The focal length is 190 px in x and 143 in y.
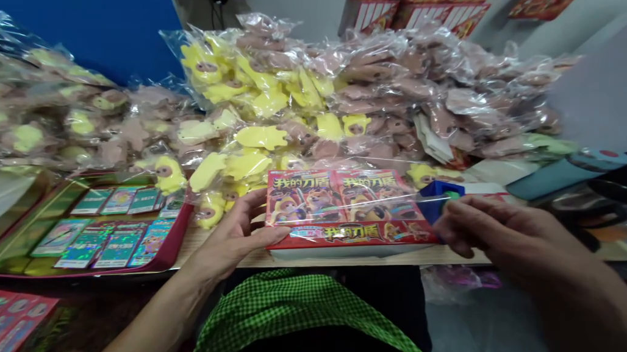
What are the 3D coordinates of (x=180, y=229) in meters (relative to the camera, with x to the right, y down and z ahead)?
(-0.246, 0.131, 0.315)

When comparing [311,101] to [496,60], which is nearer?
[311,101]

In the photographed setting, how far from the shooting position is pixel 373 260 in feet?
1.147

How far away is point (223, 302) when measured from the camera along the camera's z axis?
0.353 m

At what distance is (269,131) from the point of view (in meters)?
0.400

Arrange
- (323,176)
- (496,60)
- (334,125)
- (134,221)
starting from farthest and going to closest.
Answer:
(496,60)
(334,125)
(134,221)
(323,176)

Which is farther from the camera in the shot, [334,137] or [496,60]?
[496,60]

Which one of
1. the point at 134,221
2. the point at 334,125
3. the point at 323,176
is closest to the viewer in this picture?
the point at 323,176

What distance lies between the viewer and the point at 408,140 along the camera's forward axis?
56.8cm

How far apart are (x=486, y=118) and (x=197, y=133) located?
642 millimetres

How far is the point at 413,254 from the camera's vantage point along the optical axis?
14.01 inches

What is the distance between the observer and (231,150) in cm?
42.9

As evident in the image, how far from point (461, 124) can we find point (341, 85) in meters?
0.316

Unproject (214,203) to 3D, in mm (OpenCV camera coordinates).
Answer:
(-207, 75, 372)

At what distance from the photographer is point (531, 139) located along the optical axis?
0.515 m

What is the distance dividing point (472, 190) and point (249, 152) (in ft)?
1.837

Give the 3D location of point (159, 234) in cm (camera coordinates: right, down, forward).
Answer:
(-28.9, 14.4, 31.4)

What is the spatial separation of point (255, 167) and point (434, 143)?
40.0 centimetres

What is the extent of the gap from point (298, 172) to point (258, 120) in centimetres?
20.4

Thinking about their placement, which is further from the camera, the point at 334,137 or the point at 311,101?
the point at 334,137

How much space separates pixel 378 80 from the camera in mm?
485

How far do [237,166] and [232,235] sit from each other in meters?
0.218

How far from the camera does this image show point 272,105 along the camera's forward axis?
0.428 m
